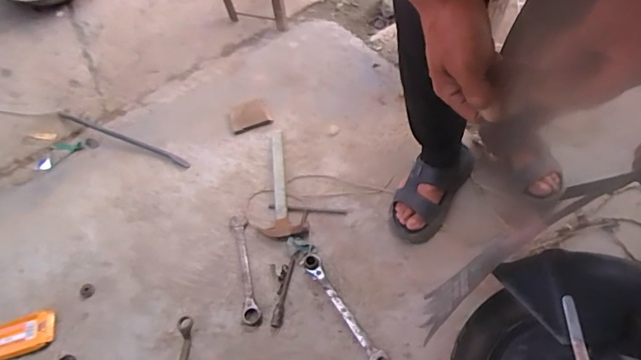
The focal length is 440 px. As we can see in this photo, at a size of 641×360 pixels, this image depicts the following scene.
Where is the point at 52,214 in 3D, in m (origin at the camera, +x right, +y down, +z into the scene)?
(-0.713, 0.094, 1.212)

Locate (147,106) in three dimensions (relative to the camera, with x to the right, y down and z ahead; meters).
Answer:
(-0.547, -0.232, 1.445)

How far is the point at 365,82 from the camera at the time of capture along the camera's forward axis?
51.64 inches

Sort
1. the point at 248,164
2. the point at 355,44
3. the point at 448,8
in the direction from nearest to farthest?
the point at 448,8, the point at 248,164, the point at 355,44

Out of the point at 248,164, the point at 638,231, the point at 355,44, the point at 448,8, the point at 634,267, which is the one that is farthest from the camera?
the point at 355,44

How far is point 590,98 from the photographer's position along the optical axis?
0.361 metres

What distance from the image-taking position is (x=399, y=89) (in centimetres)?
127.5

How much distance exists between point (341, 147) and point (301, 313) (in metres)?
0.460

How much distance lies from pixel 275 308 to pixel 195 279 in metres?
0.213

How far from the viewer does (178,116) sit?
1.372m

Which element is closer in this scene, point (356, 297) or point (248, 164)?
point (356, 297)

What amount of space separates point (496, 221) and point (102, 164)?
1078 millimetres

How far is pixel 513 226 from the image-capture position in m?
0.931

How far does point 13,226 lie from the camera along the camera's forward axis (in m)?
1.218

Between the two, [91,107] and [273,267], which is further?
[91,107]

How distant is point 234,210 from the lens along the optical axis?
3.648 ft

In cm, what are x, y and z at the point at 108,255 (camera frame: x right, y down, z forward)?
(-52.4, 18.9, 111.3)

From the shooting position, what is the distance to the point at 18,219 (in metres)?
1.228

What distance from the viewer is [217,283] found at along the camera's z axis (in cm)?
100.8

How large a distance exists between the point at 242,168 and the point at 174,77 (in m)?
0.502

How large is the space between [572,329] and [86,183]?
3.964 ft

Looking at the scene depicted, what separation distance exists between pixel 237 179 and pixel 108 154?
0.442m

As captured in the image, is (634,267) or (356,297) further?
(356,297)
